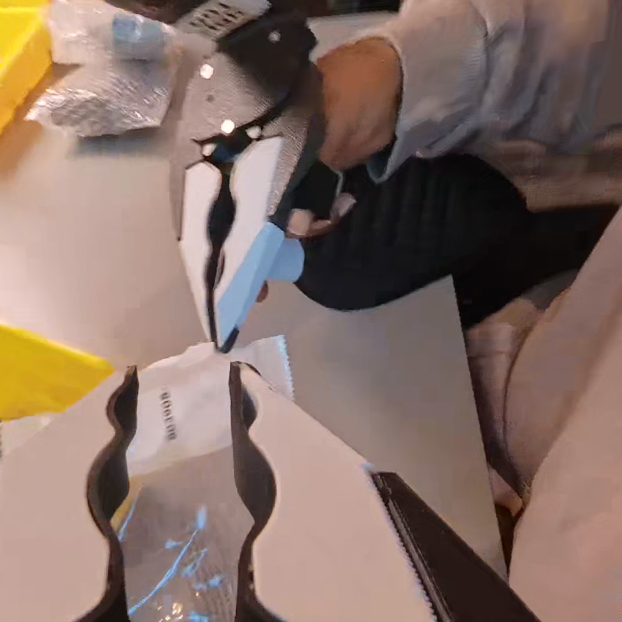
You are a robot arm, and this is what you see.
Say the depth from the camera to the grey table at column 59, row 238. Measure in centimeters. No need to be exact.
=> roughly 43 cm
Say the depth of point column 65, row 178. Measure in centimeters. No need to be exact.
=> roughly 48 cm
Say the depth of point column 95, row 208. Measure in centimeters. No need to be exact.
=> roughly 45 cm
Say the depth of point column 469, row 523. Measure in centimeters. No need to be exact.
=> roughly 29 cm
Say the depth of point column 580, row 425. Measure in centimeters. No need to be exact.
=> roughly 25 cm
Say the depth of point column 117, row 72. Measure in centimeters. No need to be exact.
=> roughly 51 cm
